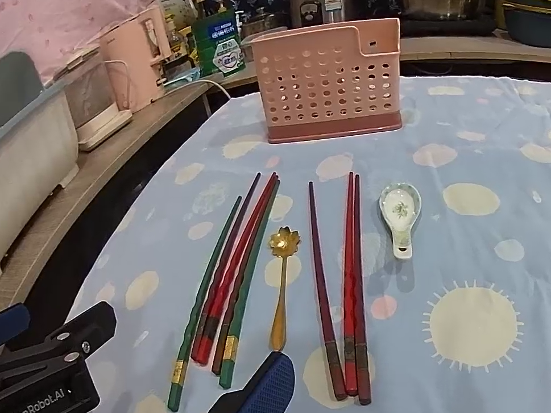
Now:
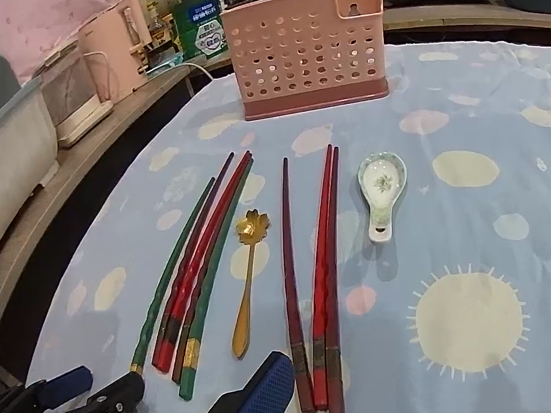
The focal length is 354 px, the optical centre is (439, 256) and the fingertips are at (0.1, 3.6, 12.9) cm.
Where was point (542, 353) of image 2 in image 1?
[533, 353]
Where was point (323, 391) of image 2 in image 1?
[353, 380]
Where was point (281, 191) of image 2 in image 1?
[308, 211]
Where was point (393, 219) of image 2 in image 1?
[411, 241]
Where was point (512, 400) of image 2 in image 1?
[509, 390]
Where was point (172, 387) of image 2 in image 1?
[211, 377]
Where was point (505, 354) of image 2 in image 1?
[503, 353]
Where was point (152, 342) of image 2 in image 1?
[193, 339]
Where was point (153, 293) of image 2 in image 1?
[194, 296]
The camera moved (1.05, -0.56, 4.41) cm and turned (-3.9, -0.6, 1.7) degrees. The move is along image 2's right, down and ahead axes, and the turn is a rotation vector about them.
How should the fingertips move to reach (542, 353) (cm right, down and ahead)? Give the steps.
In image 1: (533, 353)
Lens distortion: small
Corrected for the turn = (533, 353) rotated by (3.9, 0.6, -1.7) degrees = (538, 325)
Shift in y = 325 − 353 = -28 px
Pixels from centre = 325 − 256 = 69 px
Depth = (focal length × move down − pixels from centre × move ahead) ÷ shift = (354 × (-0.56) − 69 × 4.41) ÷ (-28) = (-198.24 − 304.29) ÷ (-28) = -502.53 ÷ (-28) = 17.9 cm
Right of the camera ≈ 5.5 cm
Down from the camera ≈ 5.2 cm
From the fingertips = (right, down, depth) − fingertips = (5.5, 5.2, 17.9) − (0.1, 3.6, 12.9) = (5.4, 1.6, 5.0) cm
Between the fingers? no
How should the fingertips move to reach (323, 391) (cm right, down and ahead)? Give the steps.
In image 1: (353, 380)
Lens distortion: too large to triangulate
Depth by eye ≈ 16.2 cm
Right of the camera ≈ -5.8 cm
Down from the camera ≈ 6.8 cm
From the fingertips = (right, down, depth) − fingertips = (-5.8, 6.8, 16.2) − (0.1, 3.6, 12.9) = (-5.9, 3.2, 3.3) cm
Between the fingers? no
